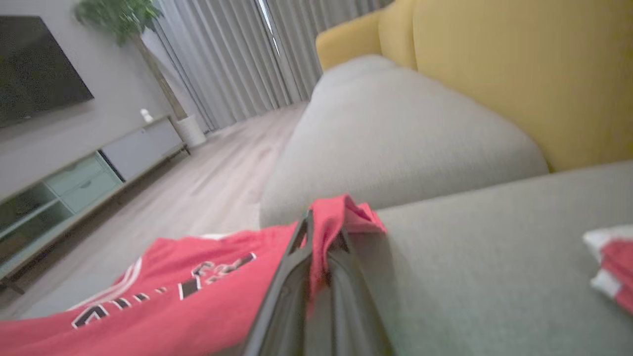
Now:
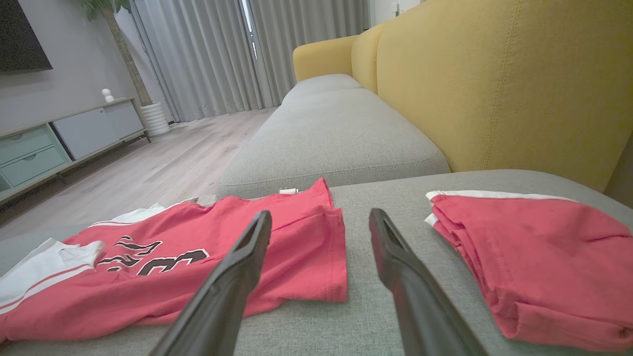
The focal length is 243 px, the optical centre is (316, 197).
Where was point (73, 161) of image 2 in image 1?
[124, 182]
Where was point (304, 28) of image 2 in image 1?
[323, 13]
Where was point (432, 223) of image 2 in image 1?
[610, 292]
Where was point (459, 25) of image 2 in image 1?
out of view
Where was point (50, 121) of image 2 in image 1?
[99, 149]
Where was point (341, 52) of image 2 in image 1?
[368, 30]
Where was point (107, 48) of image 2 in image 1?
[139, 70]
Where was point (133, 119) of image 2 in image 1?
[172, 135]
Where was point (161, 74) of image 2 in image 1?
[191, 87]
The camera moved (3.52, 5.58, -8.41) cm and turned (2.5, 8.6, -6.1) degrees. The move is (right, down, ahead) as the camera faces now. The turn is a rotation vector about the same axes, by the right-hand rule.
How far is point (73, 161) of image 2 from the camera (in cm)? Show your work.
In image 1: (124, 182)
Lens distortion: too large to triangulate
Depth ≈ 183.6 cm
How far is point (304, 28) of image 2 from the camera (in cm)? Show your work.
In image 1: (323, 13)
Lens distortion: small
Corrected for the turn = (323, 13) rotated by (-2.5, -8.6, 6.1) degrees = (305, 29)
Disparity in x = 305 - 304 = 1 px, too small to triangulate
Depth ≈ 302.9 cm
